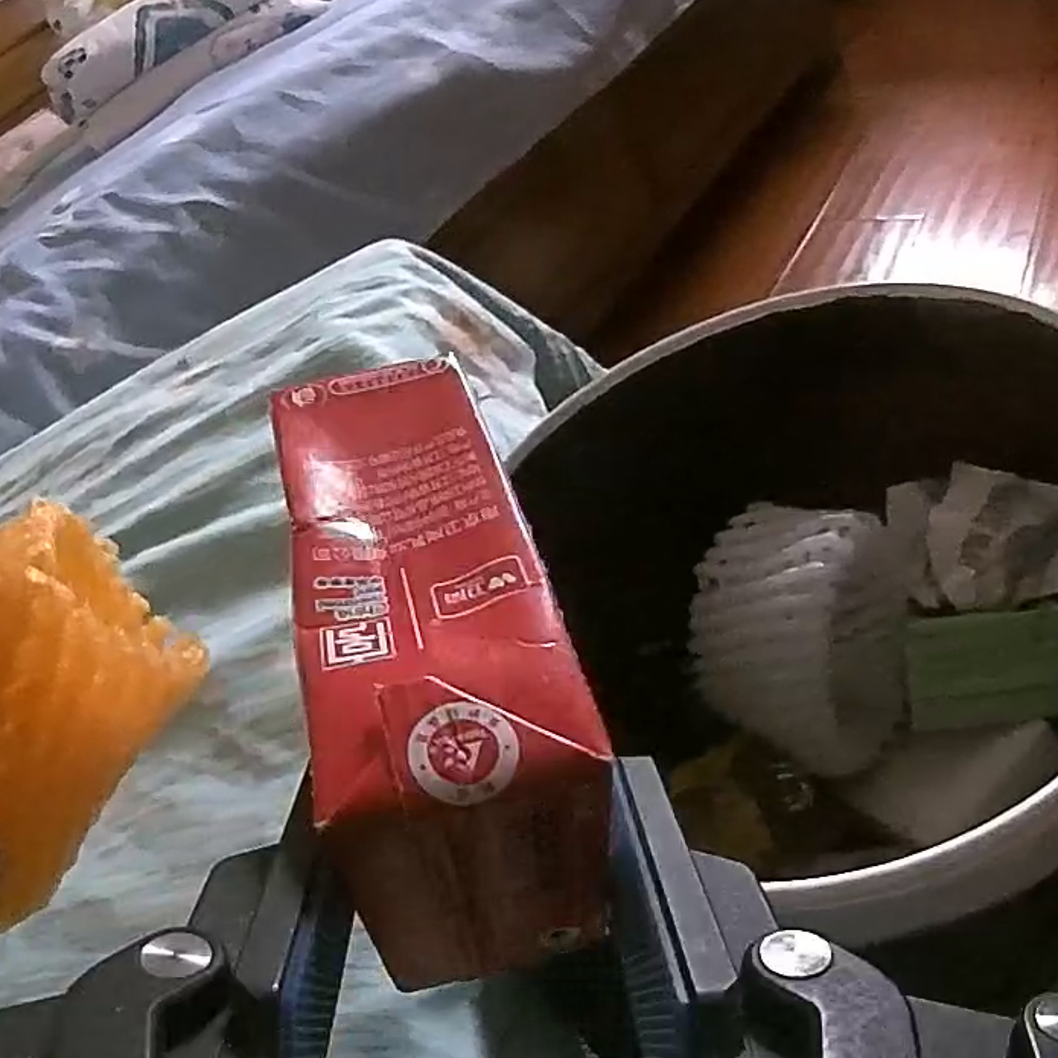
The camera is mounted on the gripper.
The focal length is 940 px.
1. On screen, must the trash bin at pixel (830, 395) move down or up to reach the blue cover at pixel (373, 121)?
up
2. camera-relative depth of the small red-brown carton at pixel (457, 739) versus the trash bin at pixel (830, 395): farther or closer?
closer
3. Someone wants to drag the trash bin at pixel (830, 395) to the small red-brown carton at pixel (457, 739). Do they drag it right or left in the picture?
left
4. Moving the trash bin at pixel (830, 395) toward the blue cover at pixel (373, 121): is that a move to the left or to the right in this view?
left
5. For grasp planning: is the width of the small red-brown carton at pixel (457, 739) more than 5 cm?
Nope
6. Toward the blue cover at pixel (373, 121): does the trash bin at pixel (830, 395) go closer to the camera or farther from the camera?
farther
